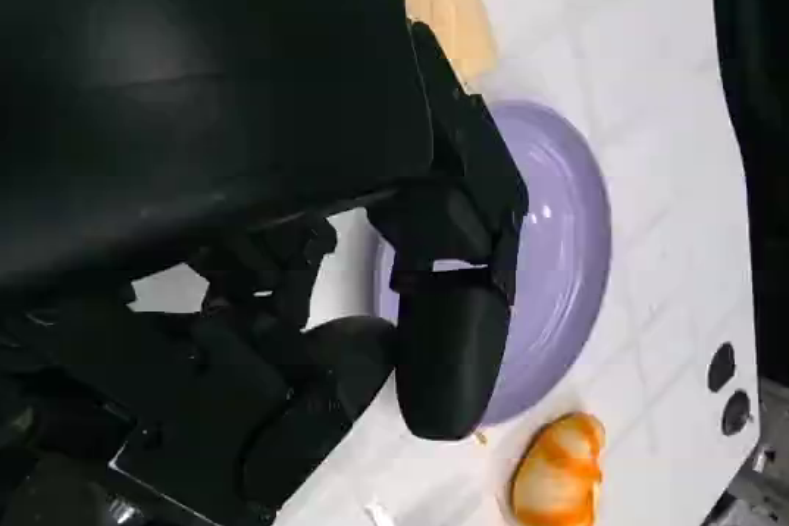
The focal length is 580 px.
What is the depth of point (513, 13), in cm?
34.7
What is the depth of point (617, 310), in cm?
48.3
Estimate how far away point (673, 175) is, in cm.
49.3
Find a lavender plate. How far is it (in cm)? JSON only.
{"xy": [567, 228], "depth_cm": 40.6}
